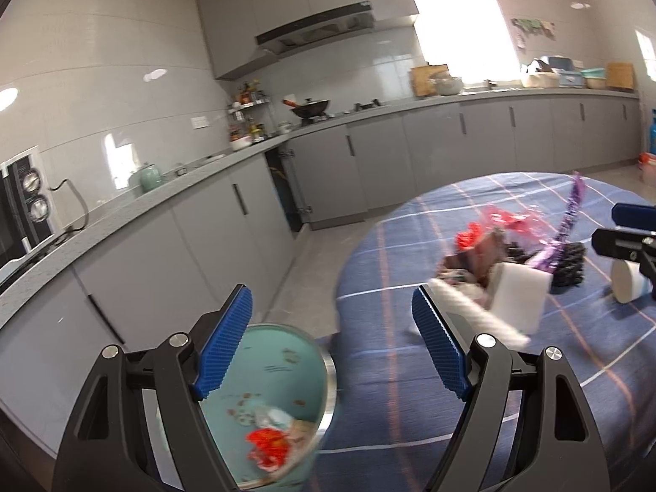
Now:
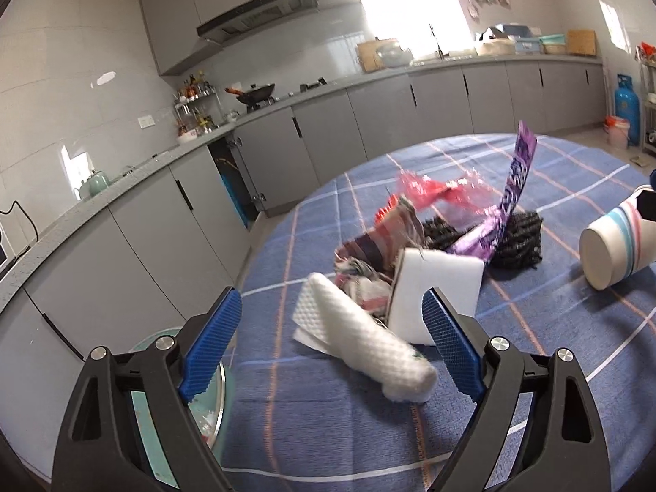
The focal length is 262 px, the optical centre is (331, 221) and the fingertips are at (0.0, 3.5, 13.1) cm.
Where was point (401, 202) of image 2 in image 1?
[497, 228]
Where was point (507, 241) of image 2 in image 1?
[562, 264]
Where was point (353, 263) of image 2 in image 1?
[461, 273]
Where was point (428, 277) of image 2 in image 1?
[519, 284]
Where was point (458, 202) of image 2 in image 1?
[523, 231]
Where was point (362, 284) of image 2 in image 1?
[468, 288]
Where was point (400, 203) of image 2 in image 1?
[496, 229]
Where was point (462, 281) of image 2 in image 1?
[538, 288]
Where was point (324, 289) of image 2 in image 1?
[444, 290]
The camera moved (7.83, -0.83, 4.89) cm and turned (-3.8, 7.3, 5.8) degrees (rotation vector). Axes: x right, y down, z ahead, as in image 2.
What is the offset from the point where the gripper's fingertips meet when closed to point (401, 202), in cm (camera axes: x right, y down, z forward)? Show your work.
Match in image 1: (497, 228)
Lens distortion: too large to triangulate
Estimated depth ≈ 18.3 cm
Right of the camera ≈ 5.1 cm
Down from the camera ≈ -1.4 cm
From the fingertips = (right, down, depth) - fingertips = (5.1, -1.4, 18.3) - (0.0, 3.5, 13.1) = (5.1, -4.9, 5.2) cm
Between the fingers? no
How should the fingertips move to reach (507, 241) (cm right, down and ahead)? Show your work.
Match in image 1: (562, 264)
Lens distortion: too large to triangulate
Estimated depth ≈ 17.2 cm
Right of the camera ≈ 14.0 cm
Down from the camera ≈ 1.6 cm
From the fingertips = (right, down, depth) - fingertips = (14.0, 1.6, 17.2) - (0.0, 3.5, 13.1) = (14.0, -1.9, 4.1) cm
Between the fingers? no
